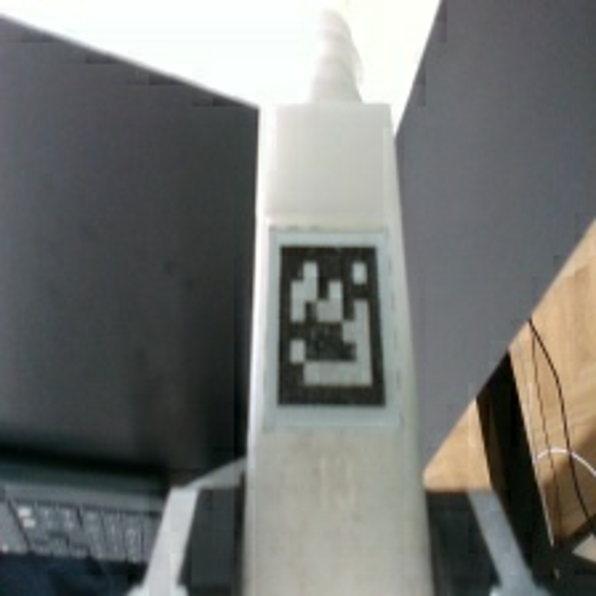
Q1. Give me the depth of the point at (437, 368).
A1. approx. 354 millimetres

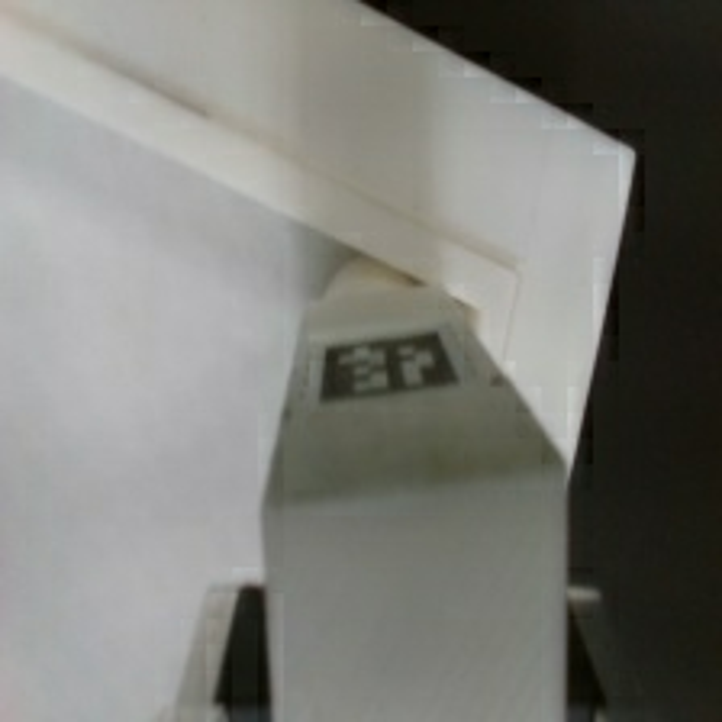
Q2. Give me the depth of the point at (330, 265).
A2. approx. 137 millimetres

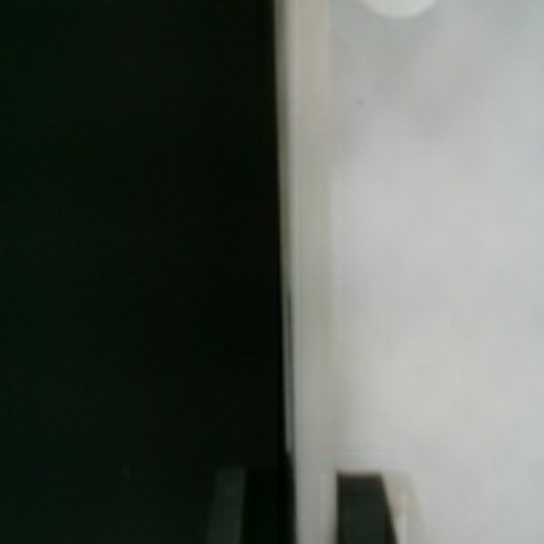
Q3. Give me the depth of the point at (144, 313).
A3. approx. 105 millimetres

